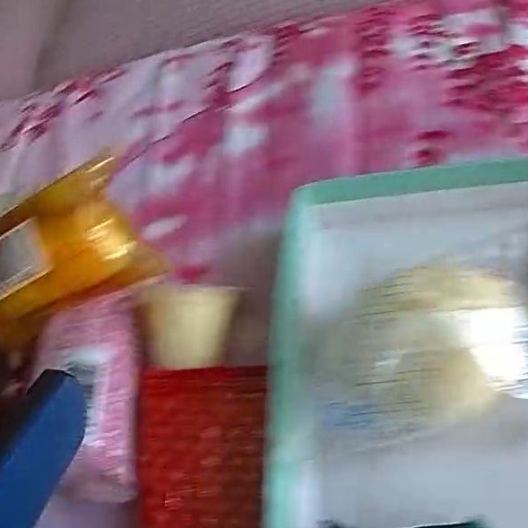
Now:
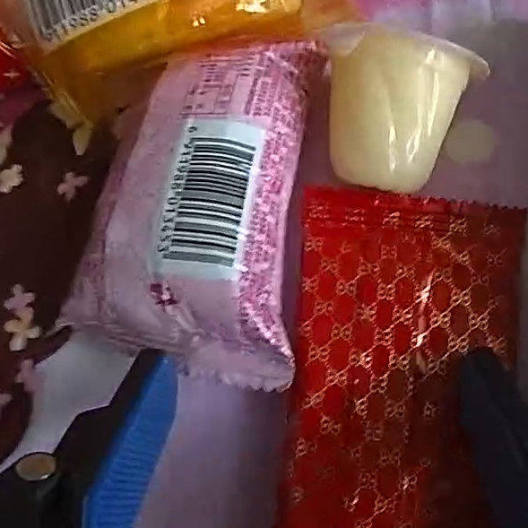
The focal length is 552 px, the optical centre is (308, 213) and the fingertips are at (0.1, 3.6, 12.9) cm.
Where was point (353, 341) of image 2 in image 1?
[172, 471]
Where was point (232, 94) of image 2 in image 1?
[87, 331]
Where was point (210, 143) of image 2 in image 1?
[76, 365]
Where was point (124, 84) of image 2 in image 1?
[31, 324]
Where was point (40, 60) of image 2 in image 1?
out of view
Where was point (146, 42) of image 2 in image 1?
[36, 302]
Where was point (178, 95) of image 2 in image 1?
[58, 333]
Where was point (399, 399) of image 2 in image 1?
[203, 499]
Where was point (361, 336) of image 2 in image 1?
[176, 467]
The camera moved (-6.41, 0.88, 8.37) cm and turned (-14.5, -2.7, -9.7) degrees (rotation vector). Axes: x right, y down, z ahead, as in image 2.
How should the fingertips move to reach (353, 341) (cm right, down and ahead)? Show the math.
Match in image 1: (172, 471)
Lens distortion: too large to triangulate
Depth by eye: about 12.4 cm
Right of the camera = (x - centre x) * depth / focal length = (353 - 308) * 12.4 / 552 = 1.0 cm
Down from the camera = (y - centre y) * depth / focal length = (341 - 213) * 12.4 / 552 = 2.9 cm
Offset = (right, down, depth) - fingertips = (1.0, 2.9, 12.4) - (0.1, 3.6, 12.9) = (0.9, -0.7, -0.5) cm
Between the fingers? yes
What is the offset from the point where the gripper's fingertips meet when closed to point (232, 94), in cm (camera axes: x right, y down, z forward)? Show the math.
Match in image 1: (87, 331)
Lens distortion: too large to triangulate
Depth by eye: about 13.7 cm
Right of the camera = (x - centre x) * depth / focal length = (232 - 308) * 13.7 / 552 = -1.9 cm
Down from the camera = (y - centre y) * depth / focal length = (94 - 213) * 13.7 / 552 = -3.0 cm
Offset = (right, down, depth) - fingertips = (-1.9, -3.0, 13.7) - (0.1, 3.6, 12.9) = (-2.0, -6.6, 0.8) cm
Between the fingers? no
